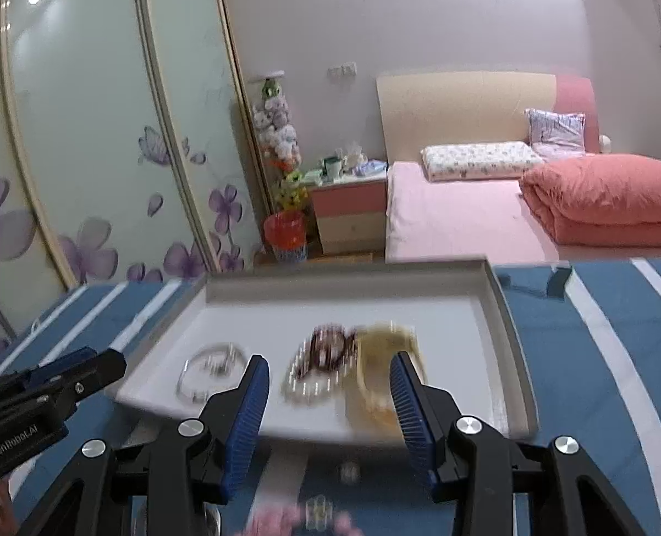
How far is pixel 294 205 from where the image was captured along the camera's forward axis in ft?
7.044

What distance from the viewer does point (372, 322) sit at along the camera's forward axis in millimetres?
316

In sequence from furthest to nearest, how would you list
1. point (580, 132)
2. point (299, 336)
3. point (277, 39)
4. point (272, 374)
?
point (277, 39), point (580, 132), point (299, 336), point (272, 374)

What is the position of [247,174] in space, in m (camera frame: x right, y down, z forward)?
(-0.544, -0.612, 2.125)

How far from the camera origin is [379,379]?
9.68 inches

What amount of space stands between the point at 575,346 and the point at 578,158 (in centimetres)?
119.3

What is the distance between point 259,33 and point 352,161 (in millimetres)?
1104

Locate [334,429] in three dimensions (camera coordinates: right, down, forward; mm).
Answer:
(2, 112, 217)

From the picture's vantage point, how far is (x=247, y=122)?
2.097 meters

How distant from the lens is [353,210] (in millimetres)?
1965

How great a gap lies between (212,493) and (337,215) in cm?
198.1

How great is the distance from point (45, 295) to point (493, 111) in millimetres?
2342

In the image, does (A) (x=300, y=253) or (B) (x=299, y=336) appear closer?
(B) (x=299, y=336)

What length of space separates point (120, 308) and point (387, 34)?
6.862 ft

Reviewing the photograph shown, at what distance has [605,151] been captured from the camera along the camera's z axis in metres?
1.599

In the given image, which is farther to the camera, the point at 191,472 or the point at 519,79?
the point at 519,79

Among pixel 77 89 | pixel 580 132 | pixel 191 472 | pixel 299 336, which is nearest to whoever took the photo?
pixel 191 472

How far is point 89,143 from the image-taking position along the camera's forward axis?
0.941 meters

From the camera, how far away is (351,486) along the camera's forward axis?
17.5 cm

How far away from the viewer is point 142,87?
1182 mm

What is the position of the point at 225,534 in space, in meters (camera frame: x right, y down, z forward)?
(-0.064, 0.161, 0.151)

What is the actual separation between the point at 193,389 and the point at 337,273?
0.620 ft

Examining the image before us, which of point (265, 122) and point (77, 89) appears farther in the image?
point (265, 122)
